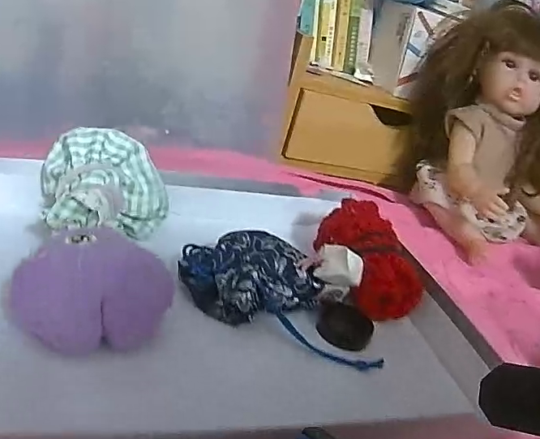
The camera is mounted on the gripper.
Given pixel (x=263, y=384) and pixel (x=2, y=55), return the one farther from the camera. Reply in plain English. Between pixel (x=263, y=384) and pixel (x=2, y=55), the more distant from the lens is pixel (x=2, y=55).
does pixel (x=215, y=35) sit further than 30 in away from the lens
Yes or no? No.
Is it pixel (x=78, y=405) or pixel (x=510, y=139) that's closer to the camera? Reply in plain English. Between pixel (x=78, y=405) and pixel (x=510, y=139), the one closer to the camera is pixel (x=78, y=405).
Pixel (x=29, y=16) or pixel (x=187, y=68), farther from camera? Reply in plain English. Depth comparison of pixel (x=29, y=16) and pixel (x=187, y=68): the farther is pixel (x=187, y=68).
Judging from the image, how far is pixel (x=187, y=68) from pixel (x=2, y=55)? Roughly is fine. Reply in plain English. In the real scene, pixel (x=187, y=68) and pixel (x=2, y=55) are separated by 6 in, point to point.
